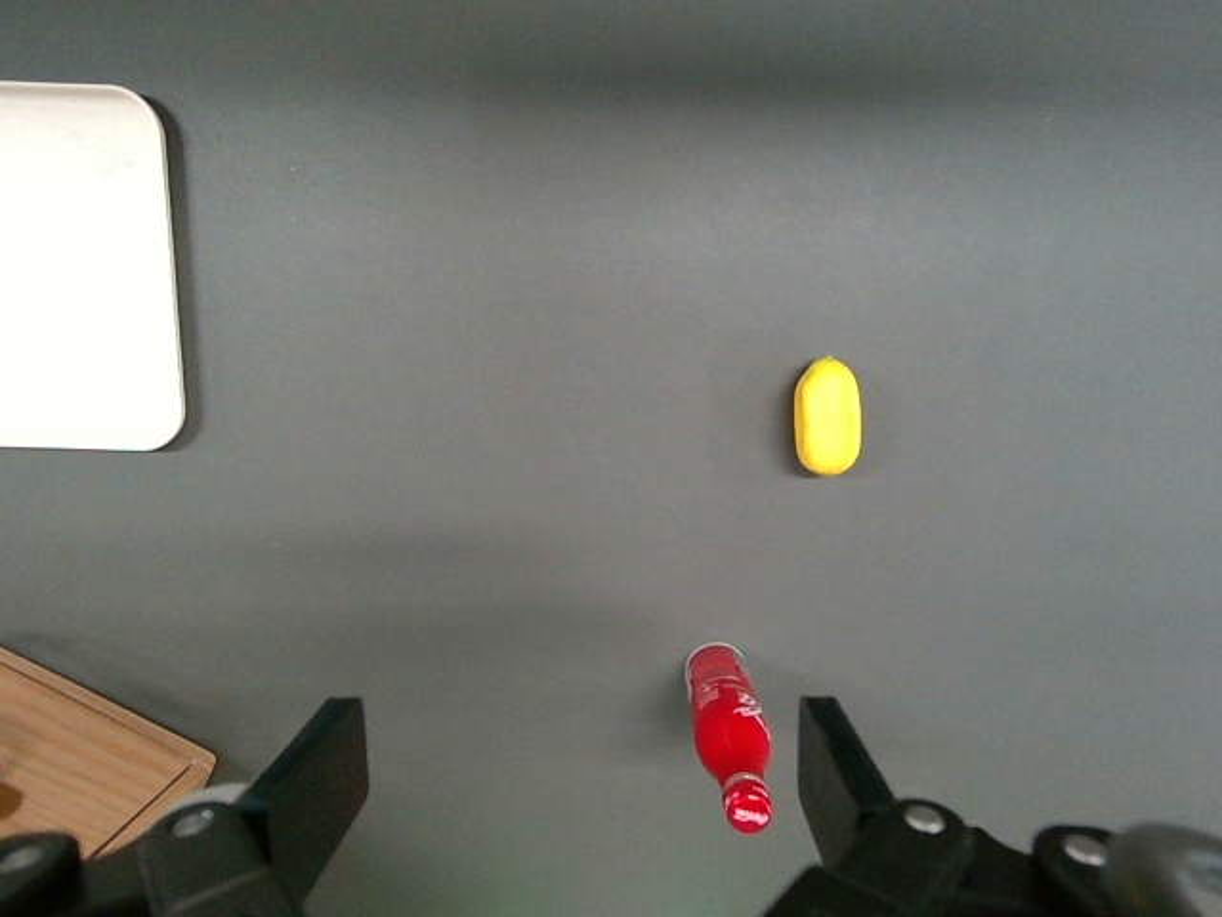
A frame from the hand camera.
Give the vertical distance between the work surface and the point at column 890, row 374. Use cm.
0.0 centimeters
